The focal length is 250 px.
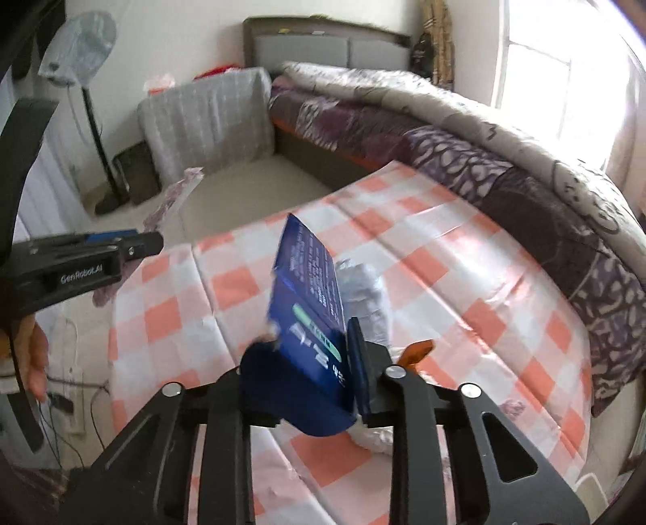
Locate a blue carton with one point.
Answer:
(311, 282)

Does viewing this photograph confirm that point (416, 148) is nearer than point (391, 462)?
No

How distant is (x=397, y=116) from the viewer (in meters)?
0.623

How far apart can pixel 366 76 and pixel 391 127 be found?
102.6cm

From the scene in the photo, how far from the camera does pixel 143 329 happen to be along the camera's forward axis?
257 millimetres

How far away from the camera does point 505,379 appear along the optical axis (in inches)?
8.07

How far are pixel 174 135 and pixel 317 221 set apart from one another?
1016mm

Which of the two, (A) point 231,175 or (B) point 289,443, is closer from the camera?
(B) point 289,443

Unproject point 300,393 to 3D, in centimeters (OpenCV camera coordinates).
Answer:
(-0.6, 3.6, 6.2)

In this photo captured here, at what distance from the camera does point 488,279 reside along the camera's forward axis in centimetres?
30.1

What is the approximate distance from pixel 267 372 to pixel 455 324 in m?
0.269

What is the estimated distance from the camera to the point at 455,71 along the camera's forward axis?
1.687m

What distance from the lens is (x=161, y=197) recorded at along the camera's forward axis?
3.379 ft

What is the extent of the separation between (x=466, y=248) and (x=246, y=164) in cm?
118.9

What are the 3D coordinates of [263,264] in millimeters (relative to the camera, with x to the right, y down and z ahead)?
(-83, 0, 335)

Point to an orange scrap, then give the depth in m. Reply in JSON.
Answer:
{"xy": [420, 349], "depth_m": 0.189}

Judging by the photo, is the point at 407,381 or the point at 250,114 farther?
the point at 250,114

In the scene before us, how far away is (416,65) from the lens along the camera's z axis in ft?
5.203

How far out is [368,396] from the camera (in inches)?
2.55

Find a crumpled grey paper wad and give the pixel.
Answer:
(363, 291)
